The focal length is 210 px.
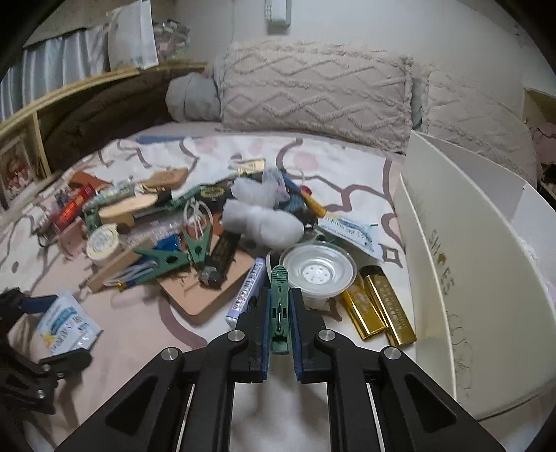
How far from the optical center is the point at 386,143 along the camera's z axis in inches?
22.30

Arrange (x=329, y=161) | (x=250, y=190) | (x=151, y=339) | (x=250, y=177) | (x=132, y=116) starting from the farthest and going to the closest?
1. (x=132, y=116)
2. (x=329, y=161)
3. (x=250, y=177)
4. (x=250, y=190)
5. (x=151, y=339)

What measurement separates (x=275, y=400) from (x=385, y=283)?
0.418 ft

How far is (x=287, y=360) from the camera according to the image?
0.128 metres

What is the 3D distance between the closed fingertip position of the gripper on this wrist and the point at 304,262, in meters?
0.040

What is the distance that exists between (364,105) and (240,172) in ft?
1.696

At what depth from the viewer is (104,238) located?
0.186m

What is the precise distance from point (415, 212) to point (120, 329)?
0.986ft

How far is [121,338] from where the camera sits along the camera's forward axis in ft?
0.413

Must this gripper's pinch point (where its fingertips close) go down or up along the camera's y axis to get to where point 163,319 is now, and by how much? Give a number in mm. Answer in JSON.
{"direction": "down", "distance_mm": 28}

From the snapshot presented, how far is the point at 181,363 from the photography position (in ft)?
0.204

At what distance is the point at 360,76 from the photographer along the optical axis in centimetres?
49.0

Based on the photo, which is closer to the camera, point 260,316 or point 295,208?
point 260,316

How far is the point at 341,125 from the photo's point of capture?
0.575 m

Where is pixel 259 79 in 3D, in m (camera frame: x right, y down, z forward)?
(-0.065, -0.516, 0.553)

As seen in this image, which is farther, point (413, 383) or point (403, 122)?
point (403, 122)

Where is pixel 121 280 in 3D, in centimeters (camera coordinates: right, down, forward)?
(-14.7, 3.8, 15.7)

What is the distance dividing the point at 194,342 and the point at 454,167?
0.237 m

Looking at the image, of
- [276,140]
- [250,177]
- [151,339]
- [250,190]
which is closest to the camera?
[151,339]

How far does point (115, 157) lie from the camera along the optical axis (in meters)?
0.421

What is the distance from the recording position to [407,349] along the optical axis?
0.127m

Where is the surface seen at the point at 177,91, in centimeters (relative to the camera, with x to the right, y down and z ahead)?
(-41.9, -60.3, 64.6)

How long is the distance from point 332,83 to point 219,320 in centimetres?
68.8

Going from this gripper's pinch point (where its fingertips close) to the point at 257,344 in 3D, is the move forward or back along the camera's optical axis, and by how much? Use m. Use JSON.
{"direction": "back", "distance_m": 0.052}

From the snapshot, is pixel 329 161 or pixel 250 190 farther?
pixel 329 161

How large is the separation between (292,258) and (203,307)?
0.076 m

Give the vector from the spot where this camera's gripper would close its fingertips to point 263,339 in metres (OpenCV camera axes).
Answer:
(-0.008, 0.004, -0.049)
